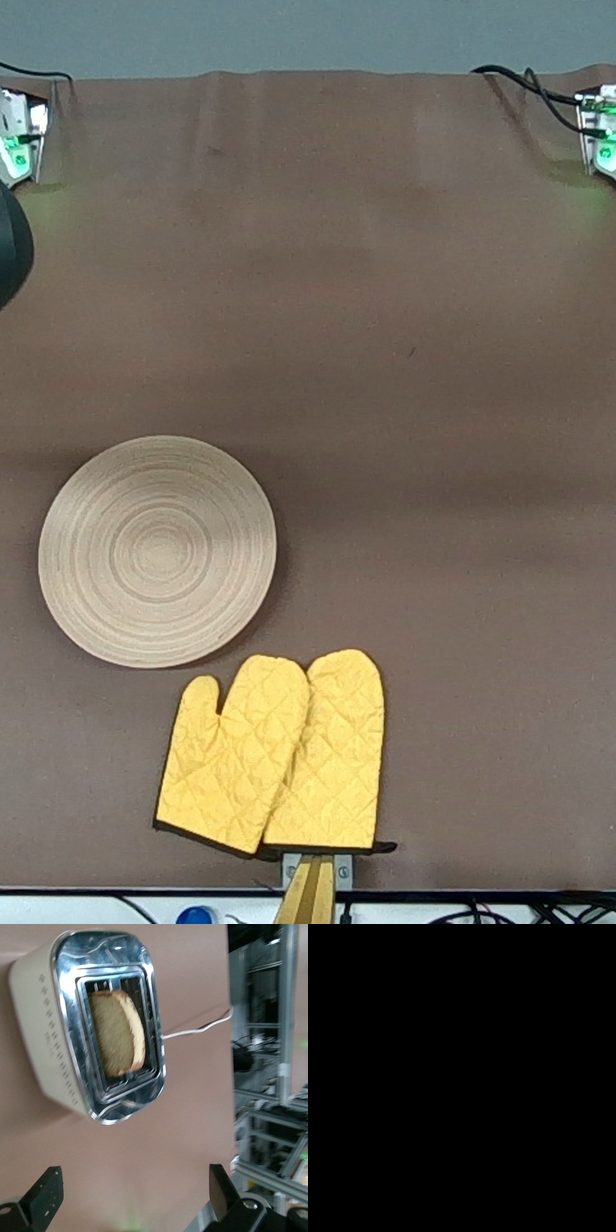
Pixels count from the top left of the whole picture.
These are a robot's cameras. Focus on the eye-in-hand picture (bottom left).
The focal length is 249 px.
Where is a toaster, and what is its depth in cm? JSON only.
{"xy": [69, 1052], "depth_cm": 29.3}
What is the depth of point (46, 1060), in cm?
35.7
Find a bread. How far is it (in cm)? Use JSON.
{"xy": [116, 1033], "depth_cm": 29.9}
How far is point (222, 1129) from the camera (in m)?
0.954
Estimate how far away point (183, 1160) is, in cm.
80.5
